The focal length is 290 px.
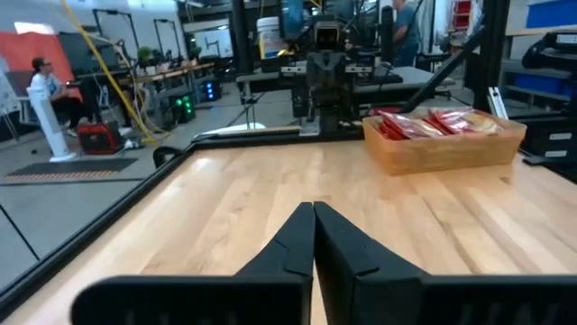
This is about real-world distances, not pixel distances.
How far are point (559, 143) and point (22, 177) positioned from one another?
4.49 metres

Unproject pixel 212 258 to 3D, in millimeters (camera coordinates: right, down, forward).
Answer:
(-101, 119, 374)

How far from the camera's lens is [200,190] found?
1.857 ft

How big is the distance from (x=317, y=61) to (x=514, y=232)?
0.39m

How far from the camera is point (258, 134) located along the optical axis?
2.717 feet

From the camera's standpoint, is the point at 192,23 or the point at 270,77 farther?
the point at 192,23

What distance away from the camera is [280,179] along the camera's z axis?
0.58m

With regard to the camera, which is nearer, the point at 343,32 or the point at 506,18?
the point at 343,32

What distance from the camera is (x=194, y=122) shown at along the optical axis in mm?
4847

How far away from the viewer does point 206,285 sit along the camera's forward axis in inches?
1.37

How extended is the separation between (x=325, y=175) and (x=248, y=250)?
0.794ft

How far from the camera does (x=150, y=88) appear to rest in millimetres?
4447

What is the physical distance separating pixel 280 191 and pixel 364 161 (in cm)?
20.4

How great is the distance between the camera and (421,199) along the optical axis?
45.5 centimetres

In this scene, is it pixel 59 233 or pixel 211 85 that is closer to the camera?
pixel 59 233

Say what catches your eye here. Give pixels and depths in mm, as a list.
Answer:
- shallow orange rectangular basket (444, 154): 522 mm

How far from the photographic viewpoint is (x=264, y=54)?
1305mm

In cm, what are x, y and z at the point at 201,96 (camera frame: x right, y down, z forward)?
(-170.6, -132.2, 556.1)
